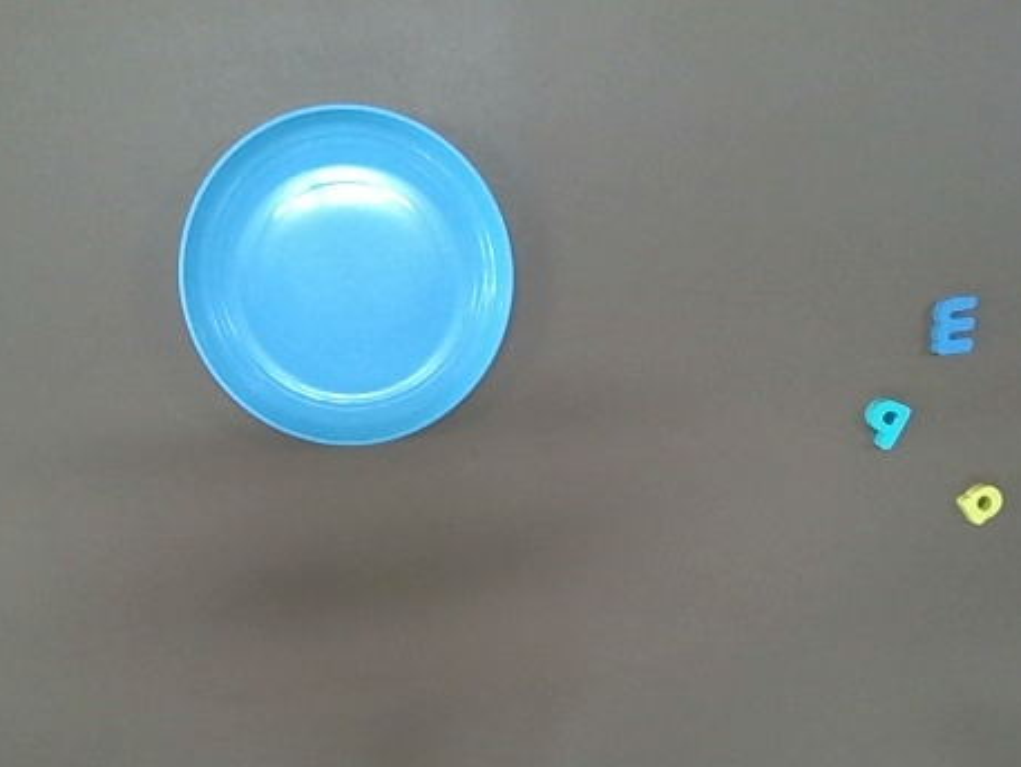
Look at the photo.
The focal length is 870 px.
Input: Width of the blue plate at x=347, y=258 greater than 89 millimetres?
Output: Yes.
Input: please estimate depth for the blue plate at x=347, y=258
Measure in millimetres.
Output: Around 525 millimetres.
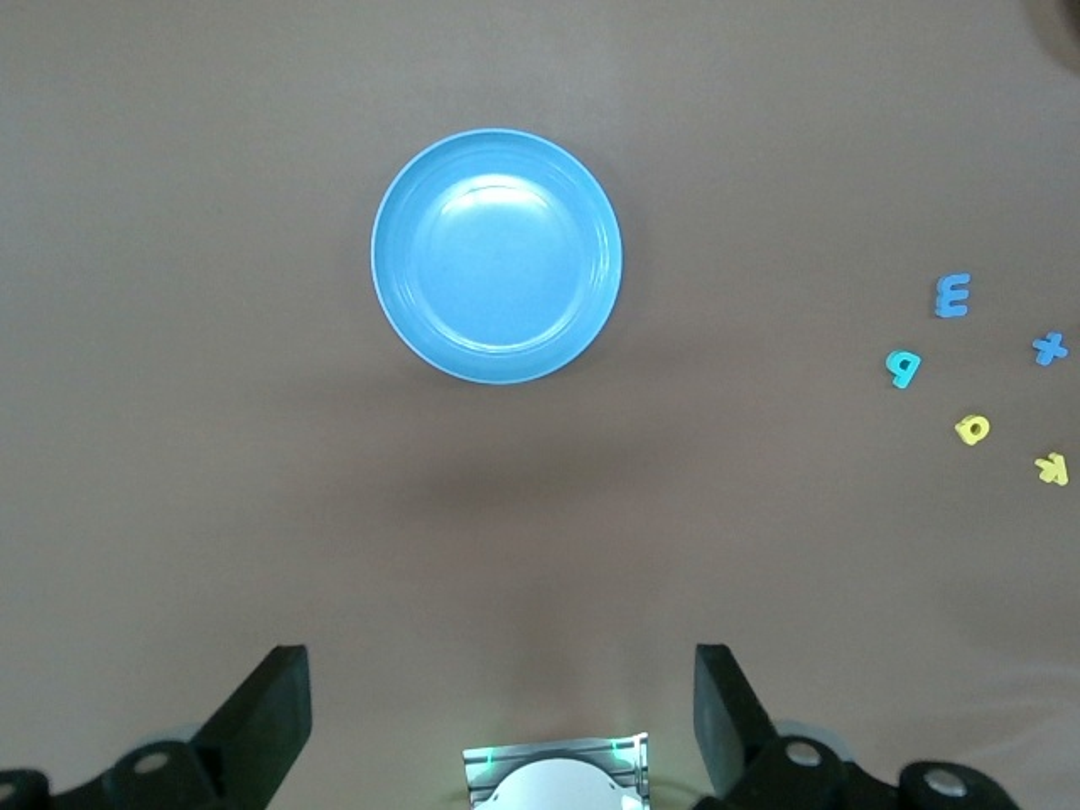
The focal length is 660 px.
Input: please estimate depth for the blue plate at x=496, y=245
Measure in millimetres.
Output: Around 528 millimetres.
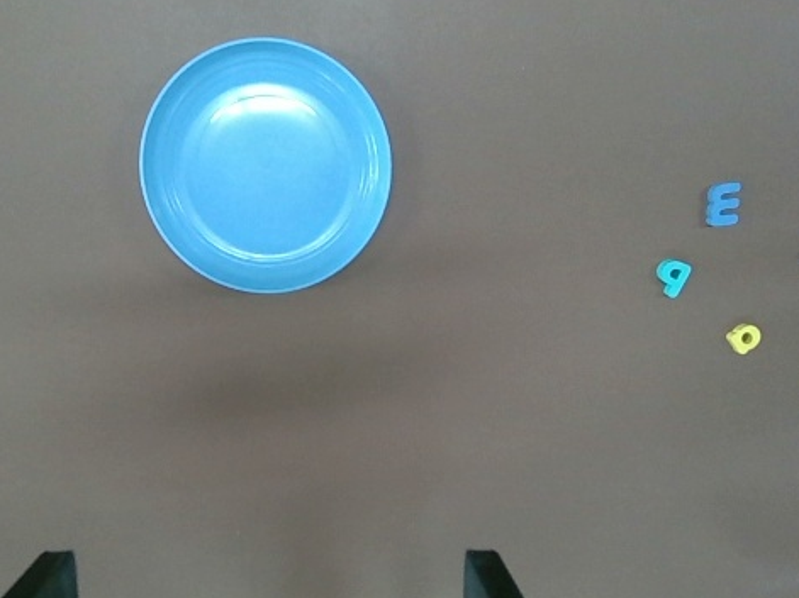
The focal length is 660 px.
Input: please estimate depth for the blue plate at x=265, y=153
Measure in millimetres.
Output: Around 529 millimetres.
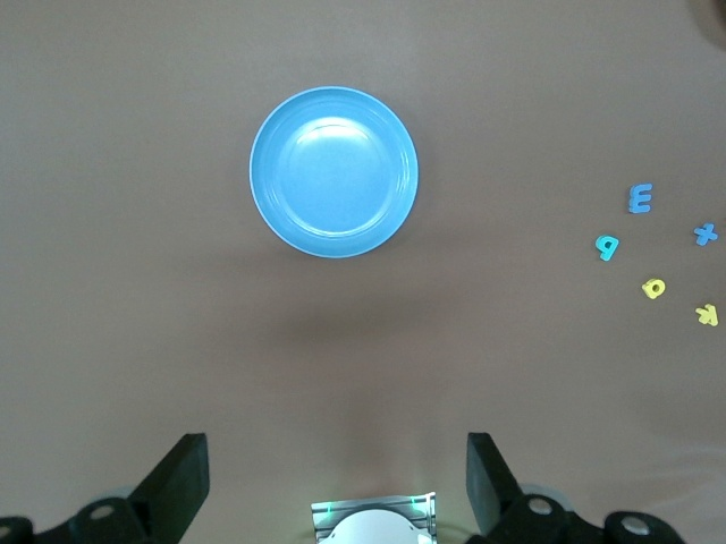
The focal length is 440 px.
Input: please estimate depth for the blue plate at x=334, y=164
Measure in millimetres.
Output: Around 528 millimetres.
